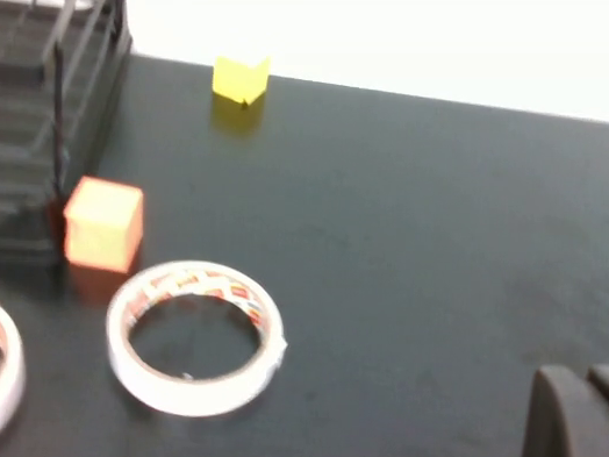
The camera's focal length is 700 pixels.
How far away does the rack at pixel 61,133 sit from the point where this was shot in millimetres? Its depth is about 400 mm.
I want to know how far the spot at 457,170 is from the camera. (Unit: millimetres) 567 mm from the camera.
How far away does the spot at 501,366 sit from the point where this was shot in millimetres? Maybe 417 mm.
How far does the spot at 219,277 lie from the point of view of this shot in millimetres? That's 405 mm.
